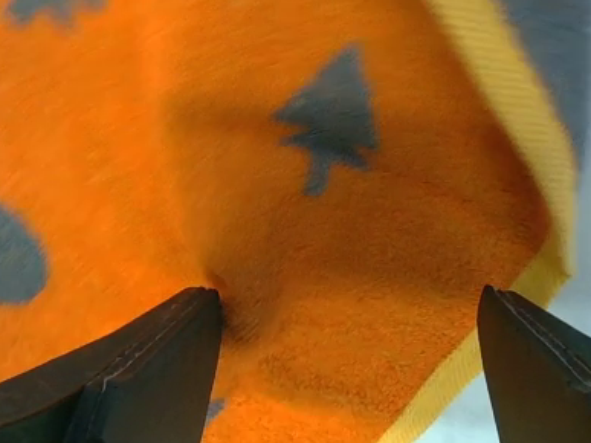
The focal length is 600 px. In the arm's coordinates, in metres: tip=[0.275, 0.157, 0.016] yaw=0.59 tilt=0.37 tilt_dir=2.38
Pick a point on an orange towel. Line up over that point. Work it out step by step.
Orange towel: at (158, 74)
Where the gripper would land: (341, 269)
Gap right in the image ~ -0.043 m
Gap up in the image ~ 0.051 m
Image right, in the arm's axes = (cos(yaw), sin(yaw)) = (cos(0.59), sin(0.59)) = (0.831, 0.556)
Image up, in the arm's axes = (-sin(yaw), cos(yaw)) = (-0.556, 0.831)
Move = gap right * image right + gap up * image up = -0.043 * (0.831, 0.556) + 0.051 * (-0.556, 0.831) = (-0.064, 0.018) m
New position = tip + move = (0.275, 0.157) + (-0.064, 0.018) = (0.211, 0.175) m
Length of the move = sqrt((-0.064)**2 + 0.018**2) = 0.066 m
Lined up before moving (within 0.02 m)? 0.066 >= 0.02, so no
